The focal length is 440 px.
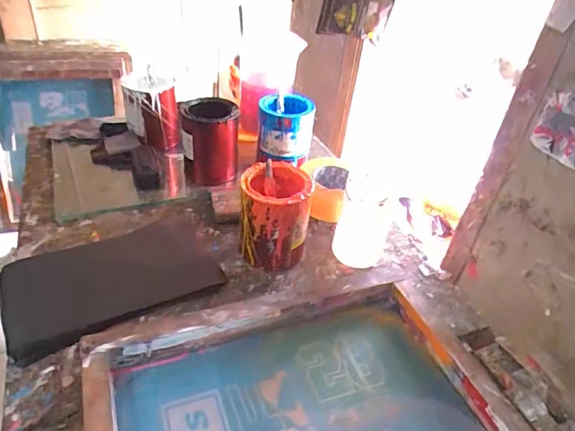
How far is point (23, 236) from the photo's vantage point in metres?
0.70

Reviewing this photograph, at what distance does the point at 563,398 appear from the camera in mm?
569

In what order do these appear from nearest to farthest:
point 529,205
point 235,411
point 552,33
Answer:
point 235,411
point 552,33
point 529,205

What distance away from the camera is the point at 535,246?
65.0 cm

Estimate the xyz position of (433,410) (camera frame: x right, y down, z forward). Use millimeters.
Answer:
(177, 236, 540)

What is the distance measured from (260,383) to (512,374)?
33.6cm

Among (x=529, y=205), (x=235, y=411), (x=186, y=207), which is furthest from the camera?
(x=186, y=207)

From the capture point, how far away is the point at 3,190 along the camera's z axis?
1.48 metres

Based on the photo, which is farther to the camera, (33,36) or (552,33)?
(33,36)

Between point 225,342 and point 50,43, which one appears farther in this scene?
point 50,43

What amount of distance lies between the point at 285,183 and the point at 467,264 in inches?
13.79

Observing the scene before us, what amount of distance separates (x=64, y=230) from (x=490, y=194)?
688 millimetres

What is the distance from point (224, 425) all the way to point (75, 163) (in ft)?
2.12

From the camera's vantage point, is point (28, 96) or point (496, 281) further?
point (28, 96)

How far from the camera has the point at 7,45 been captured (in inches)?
59.49

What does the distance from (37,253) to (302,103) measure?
1.824 feet

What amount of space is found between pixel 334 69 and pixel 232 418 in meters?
0.78

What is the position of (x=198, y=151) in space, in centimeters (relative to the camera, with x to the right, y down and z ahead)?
(-17.2, -12.4, 84.4)

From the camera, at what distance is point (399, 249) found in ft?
2.55

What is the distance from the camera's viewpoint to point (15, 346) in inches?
21.39

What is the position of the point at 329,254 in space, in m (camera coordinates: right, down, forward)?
(0.072, 0.067, 0.761)

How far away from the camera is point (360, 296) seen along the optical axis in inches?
25.43

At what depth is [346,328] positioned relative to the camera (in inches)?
24.45
